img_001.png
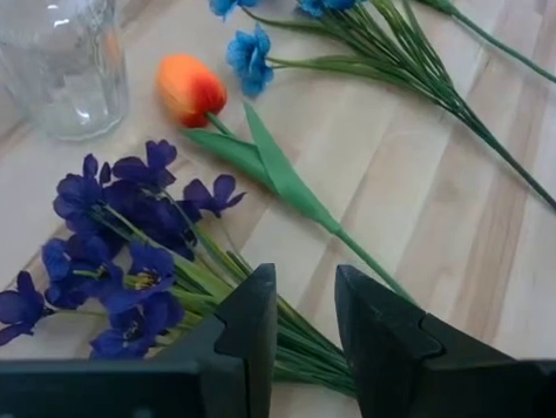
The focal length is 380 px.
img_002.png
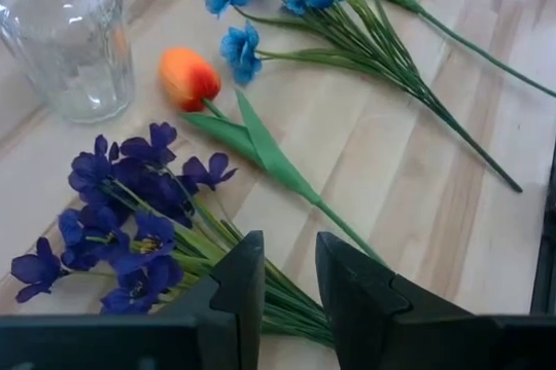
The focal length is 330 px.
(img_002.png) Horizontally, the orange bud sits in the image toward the left.
